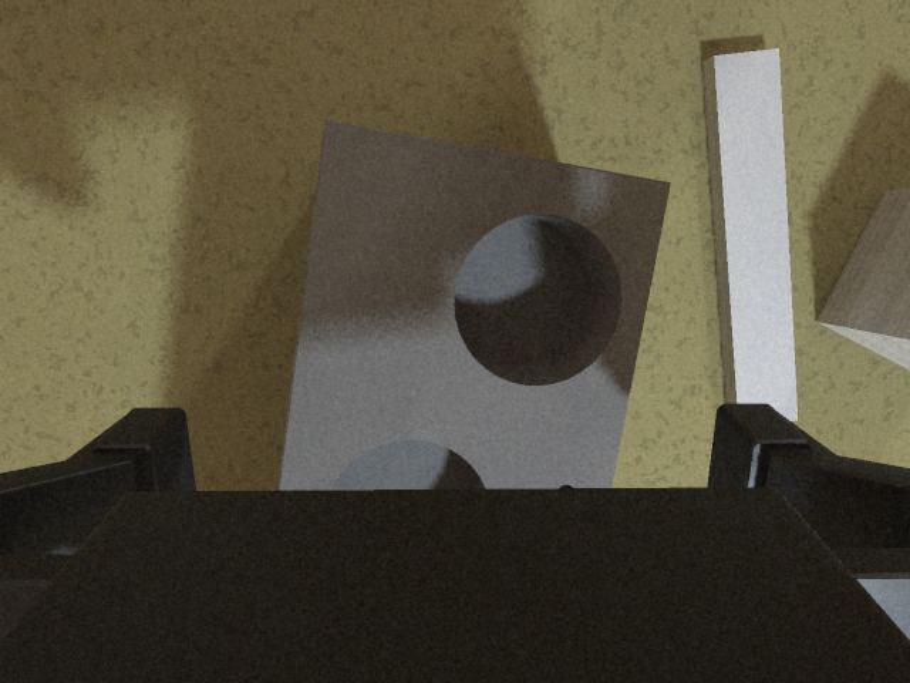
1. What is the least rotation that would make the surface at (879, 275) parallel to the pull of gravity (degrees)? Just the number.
0
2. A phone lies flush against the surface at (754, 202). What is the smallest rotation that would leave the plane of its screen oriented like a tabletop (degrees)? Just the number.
0
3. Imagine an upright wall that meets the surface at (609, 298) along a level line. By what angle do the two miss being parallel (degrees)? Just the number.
0
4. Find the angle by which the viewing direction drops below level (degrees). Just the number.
78
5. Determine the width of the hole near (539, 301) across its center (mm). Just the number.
37
